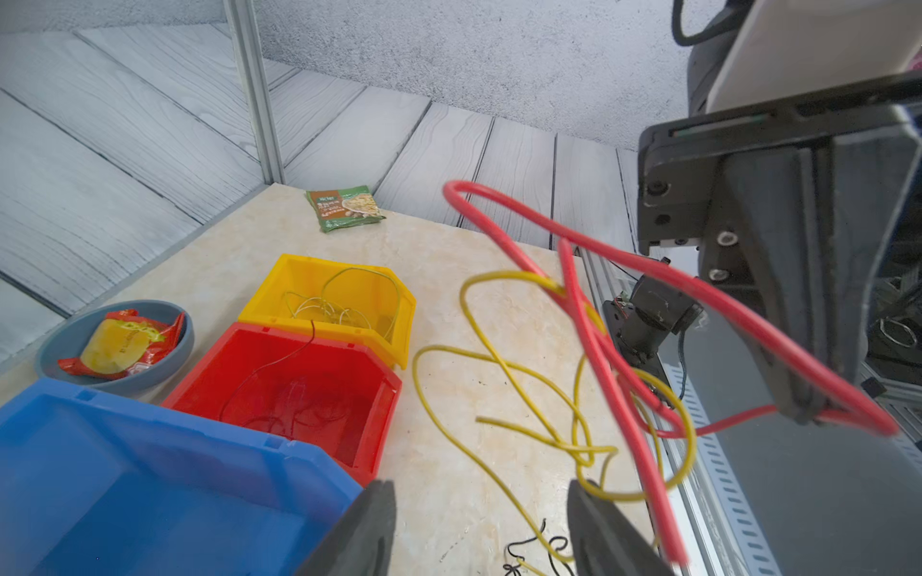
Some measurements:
[request] Relative to my gripper, is the yellow bin at <360, 305> on the left or the right?
[reply] left
[request] In the left-right direction, how far is the blue bin at <139, 488> from the fingers (mm)? Digits only. Use signs: + is left.
[reply] 287
[request] how much up/down does the arm need to go, in the tool frame, to face the blue bin at <139, 488> straight on
Use mm. Digits only. Count up as positive.
[reply] -169
[request] Give the lateral move that would center the gripper on the blue bowl at <136, 382>. Use mm. Digits only. Use signs: + is left.
[reply] 321
